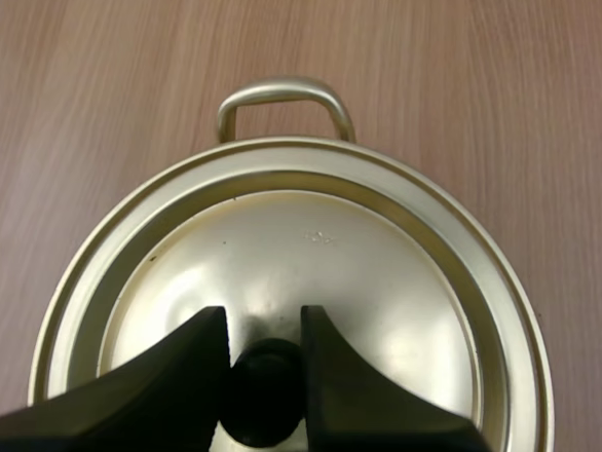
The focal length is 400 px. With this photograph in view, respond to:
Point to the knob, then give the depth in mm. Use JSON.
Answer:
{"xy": [264, 391], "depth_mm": 113}

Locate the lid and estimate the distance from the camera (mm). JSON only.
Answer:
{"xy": [321, 264], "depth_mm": 144}

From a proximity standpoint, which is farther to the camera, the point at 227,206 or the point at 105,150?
the point at 105,150

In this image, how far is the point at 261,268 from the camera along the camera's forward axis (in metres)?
0.145

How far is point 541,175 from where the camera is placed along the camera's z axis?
0.212 meters

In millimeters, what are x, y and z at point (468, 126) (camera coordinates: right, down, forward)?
(95, -56, 223)

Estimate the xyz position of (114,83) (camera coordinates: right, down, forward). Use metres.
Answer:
(-0.122, -0.093, 0.260)

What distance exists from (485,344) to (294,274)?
0.069m

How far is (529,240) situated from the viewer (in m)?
0.205

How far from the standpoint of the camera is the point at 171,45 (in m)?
0.261

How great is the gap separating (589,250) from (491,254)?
10.9cm

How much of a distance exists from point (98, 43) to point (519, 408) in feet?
1.020

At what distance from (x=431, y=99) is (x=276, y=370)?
7.21 inches

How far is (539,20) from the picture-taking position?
23.2 centimetres

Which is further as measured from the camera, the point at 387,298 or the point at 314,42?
the point at 314,42

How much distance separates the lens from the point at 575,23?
229 millimetres

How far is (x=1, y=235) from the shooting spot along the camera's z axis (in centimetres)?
24.5

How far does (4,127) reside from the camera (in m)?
0.263

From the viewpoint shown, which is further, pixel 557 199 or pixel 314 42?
pixel 314 42
